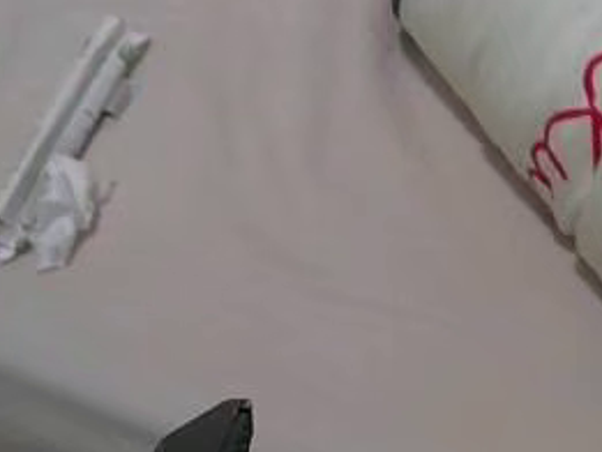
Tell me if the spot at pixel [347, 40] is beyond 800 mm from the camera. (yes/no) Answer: no
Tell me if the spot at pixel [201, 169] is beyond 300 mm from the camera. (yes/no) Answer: yes
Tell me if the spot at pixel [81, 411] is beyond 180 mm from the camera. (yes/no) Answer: yes
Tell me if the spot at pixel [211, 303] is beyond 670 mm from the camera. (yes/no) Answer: no
